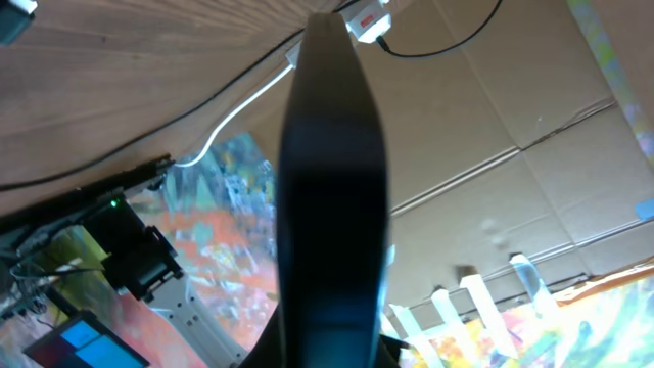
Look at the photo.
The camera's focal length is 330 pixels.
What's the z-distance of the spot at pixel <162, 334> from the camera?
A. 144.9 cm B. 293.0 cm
A
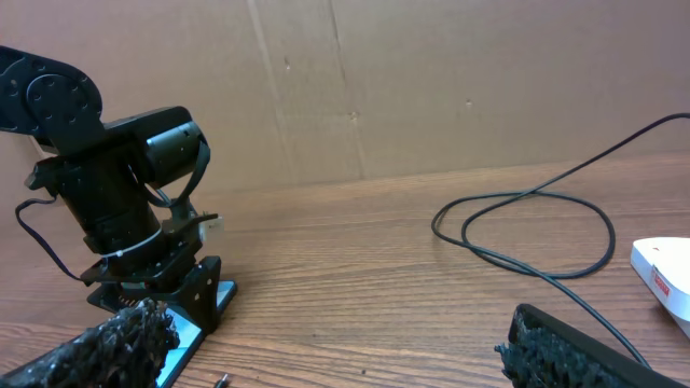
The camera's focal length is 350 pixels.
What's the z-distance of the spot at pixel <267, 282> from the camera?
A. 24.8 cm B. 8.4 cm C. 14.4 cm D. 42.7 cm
D
